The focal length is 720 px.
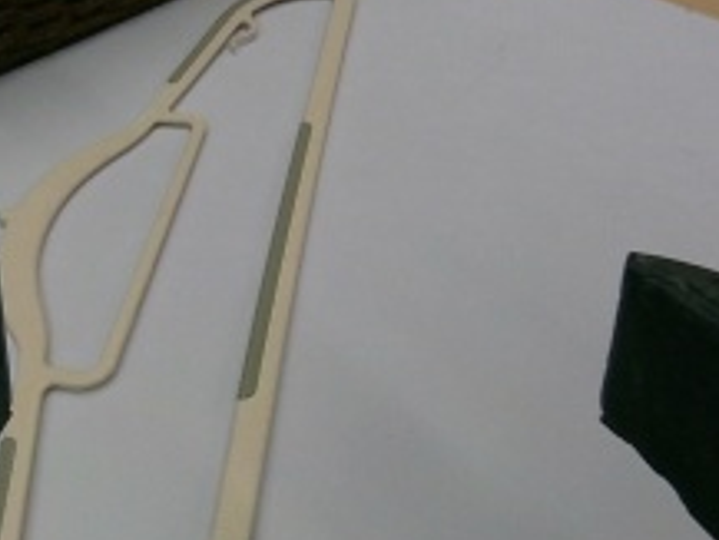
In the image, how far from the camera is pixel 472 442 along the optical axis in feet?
0.774

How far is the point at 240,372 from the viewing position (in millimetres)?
248

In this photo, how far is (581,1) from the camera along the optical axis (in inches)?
16.33

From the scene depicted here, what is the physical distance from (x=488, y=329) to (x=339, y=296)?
5.4 centimetres

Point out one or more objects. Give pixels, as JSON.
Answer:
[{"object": "table hanger", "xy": [286, 207]}]

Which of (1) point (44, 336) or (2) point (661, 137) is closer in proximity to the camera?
(1) point (44, 336)

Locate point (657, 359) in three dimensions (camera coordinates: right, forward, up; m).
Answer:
(0.036, 0.096, -0.011)

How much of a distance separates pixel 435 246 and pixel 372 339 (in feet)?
0.171

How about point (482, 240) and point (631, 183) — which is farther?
point (631, 183)

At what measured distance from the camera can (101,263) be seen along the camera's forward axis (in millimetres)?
279

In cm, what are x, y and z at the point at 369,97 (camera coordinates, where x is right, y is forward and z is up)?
(0.4, 35.5, 8.4)

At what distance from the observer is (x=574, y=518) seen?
0.729ft

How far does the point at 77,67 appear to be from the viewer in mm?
367

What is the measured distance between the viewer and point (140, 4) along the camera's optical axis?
396mm

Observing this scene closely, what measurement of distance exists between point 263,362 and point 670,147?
205mm

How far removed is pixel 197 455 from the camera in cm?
22.7

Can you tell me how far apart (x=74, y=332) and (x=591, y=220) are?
206 mm

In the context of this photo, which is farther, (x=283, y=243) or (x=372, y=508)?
(x=283, y=243)
